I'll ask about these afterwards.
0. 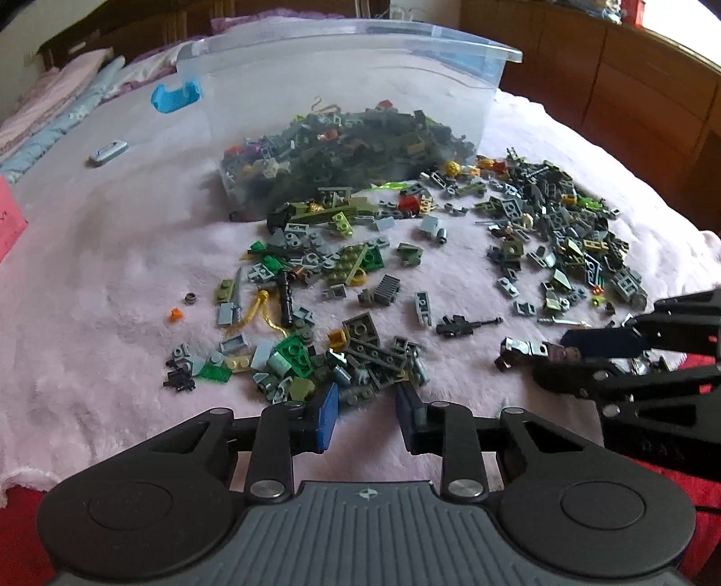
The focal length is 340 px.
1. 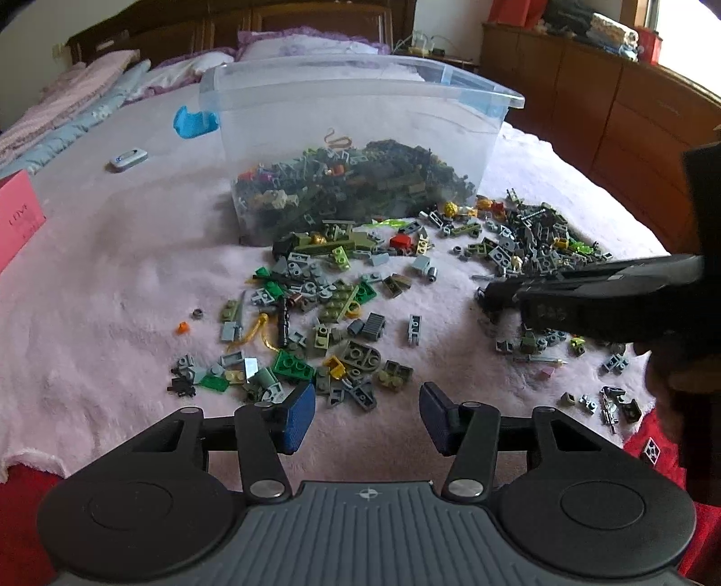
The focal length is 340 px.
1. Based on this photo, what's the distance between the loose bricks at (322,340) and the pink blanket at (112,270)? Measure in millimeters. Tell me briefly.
Looks like 215 mm.
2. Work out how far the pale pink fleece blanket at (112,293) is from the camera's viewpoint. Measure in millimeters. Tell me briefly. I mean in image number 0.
Close to 194 mm.
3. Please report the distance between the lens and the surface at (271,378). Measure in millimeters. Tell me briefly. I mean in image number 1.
183 mm or so.
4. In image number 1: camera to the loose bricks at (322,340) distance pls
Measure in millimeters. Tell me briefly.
About 199 mm from the camera.
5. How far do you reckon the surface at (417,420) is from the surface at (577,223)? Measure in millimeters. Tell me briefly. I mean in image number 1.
They're about 319 mm apart.
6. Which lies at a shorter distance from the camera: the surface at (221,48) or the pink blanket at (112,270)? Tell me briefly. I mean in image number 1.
The pink blanket at (112,270) is closest.
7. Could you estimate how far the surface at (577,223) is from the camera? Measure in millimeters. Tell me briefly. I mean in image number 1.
337 mm from the camera.
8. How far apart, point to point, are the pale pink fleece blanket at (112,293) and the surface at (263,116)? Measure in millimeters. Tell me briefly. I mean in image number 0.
My estimate is 165 mm.
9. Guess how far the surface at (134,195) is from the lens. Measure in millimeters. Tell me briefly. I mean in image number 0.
Looks like 281 mm.
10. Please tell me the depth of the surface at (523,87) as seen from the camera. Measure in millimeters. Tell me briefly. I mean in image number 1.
1353 mm.
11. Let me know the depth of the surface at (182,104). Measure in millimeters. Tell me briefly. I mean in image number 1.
Approximately 738 mm.
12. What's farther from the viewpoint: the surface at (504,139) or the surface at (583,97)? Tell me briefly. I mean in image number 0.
The more distant is the surface at (583,97).
